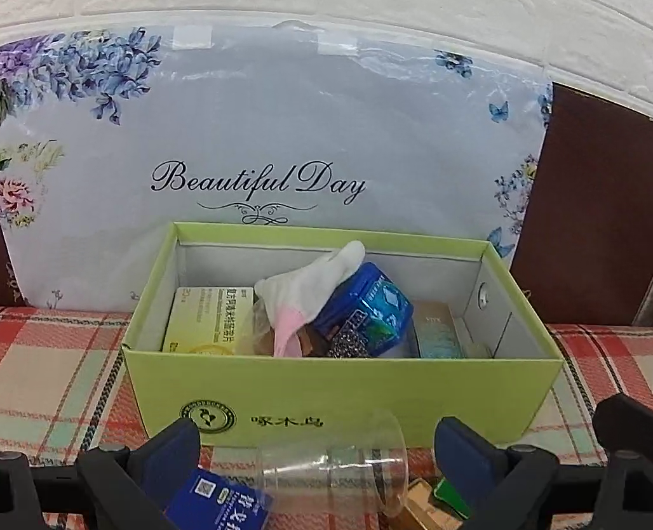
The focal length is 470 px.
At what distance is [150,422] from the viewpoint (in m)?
0.281

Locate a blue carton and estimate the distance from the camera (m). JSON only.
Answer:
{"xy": [220, 515], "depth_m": 0.239}

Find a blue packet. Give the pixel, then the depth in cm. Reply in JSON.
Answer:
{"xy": [366, 305], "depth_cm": 34.7}

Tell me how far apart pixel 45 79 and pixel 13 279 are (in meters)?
0.206

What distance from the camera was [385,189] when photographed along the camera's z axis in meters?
0.386

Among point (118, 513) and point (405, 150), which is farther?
point (405, 150)

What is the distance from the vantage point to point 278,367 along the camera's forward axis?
25.8 centimetres

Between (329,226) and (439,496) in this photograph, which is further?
(329,226)

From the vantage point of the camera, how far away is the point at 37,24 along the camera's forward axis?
30.3 centimetres

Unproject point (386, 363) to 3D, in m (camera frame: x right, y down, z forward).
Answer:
(0.034, 0.056, 0.263)

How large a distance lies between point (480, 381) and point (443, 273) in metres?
0.157

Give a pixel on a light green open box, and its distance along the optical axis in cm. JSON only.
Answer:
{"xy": [343, 386], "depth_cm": 27.0}

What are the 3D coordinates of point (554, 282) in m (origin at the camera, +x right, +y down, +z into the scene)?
(0.238, 0.014, 0.452)

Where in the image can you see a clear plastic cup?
(334,471)

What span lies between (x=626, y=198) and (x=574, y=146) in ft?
0.305

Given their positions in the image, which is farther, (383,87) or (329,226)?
(329,226)

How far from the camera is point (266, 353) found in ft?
1.090

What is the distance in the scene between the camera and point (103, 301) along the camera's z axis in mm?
418

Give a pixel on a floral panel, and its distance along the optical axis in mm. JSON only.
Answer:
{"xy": [258, 154], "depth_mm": 362}

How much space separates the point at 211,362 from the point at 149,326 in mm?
69

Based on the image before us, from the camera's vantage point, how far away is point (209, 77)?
0.327 m

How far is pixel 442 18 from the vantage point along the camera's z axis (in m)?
0.339
